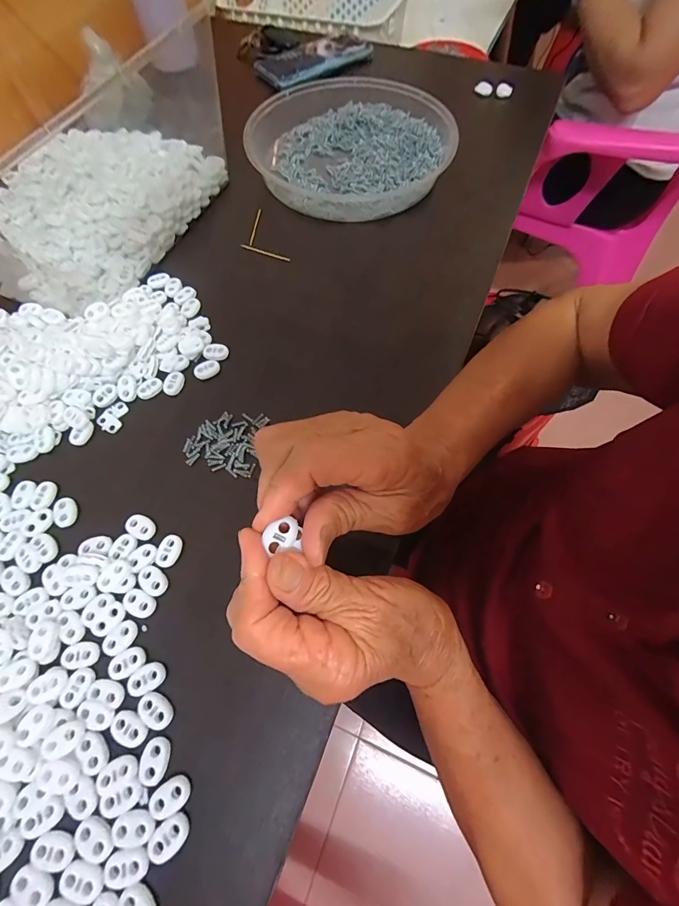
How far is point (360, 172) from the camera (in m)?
0.427
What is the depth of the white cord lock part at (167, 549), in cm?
27.5
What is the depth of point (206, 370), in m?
0.336
